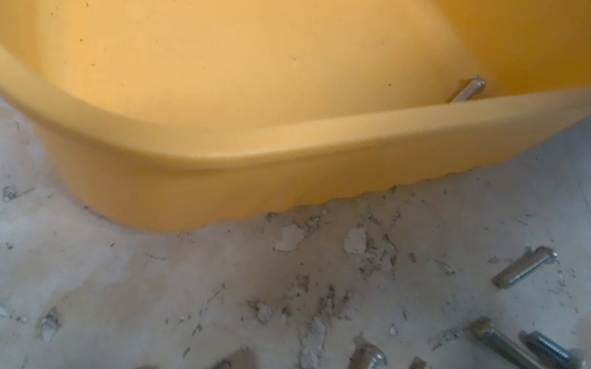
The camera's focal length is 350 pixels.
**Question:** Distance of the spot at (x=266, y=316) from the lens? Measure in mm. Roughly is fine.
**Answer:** 119

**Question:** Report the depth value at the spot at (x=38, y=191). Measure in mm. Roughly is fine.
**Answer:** 105

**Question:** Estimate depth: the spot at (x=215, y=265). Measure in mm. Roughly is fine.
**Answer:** 119

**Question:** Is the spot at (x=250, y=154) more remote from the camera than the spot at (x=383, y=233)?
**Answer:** No

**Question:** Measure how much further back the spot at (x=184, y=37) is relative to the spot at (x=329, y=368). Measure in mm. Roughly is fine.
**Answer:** 39

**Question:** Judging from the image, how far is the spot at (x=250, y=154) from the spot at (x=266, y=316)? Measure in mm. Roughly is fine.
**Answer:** 73

